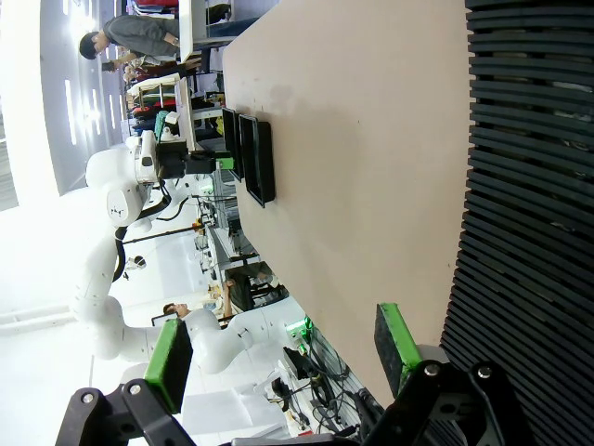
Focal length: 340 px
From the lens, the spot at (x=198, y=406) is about 1.173 metres away.
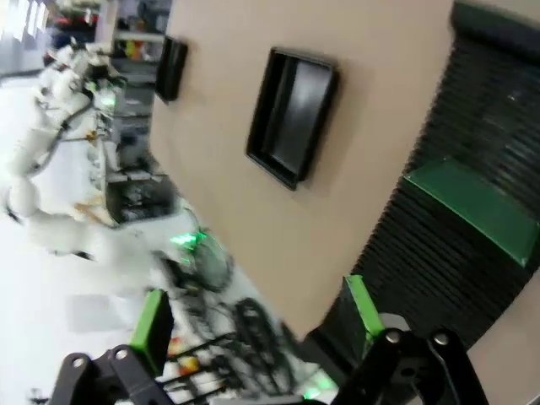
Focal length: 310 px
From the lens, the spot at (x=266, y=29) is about 0.479 metres away.
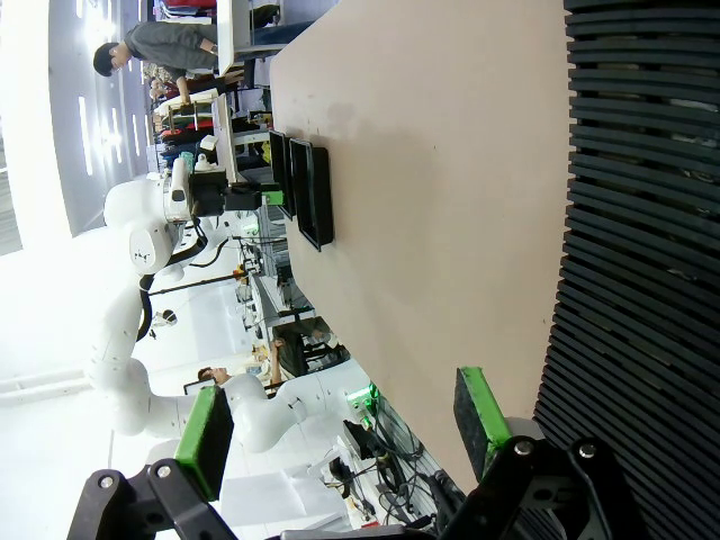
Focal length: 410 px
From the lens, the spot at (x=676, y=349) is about 0.160 metres away.
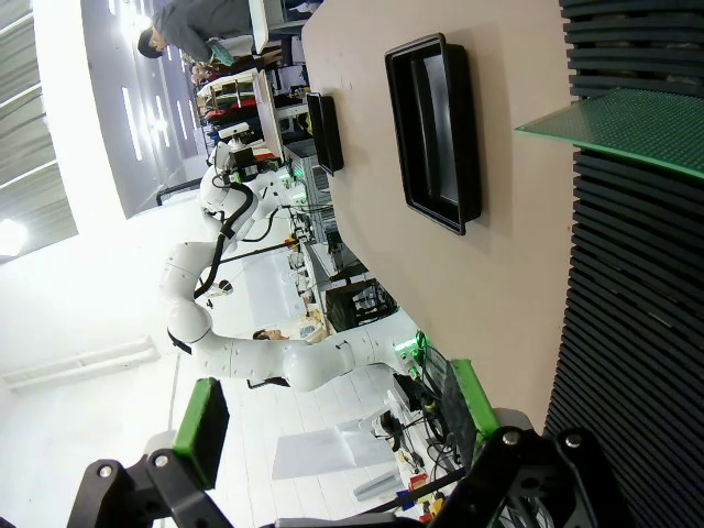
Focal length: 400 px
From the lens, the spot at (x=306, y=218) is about 2.886 metres away.
